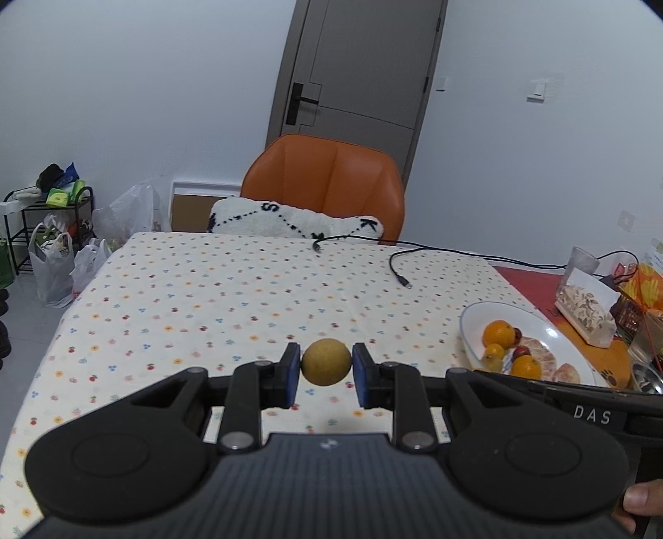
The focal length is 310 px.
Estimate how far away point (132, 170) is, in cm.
138.8
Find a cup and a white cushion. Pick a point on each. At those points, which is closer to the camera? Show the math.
Cup: at (582, 261), depth ≈ 50.5 cm
White cushion: at (290, 220), depth ≈ 82.0 cm
Compare the depths: 50.5 < 82.0
Answer: cup
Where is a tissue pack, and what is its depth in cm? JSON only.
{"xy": [589, 307], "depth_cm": 43.2}
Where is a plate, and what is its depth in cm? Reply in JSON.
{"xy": [473, 328], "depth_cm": 34.9}
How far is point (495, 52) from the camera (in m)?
1.021
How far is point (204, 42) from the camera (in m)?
1.155
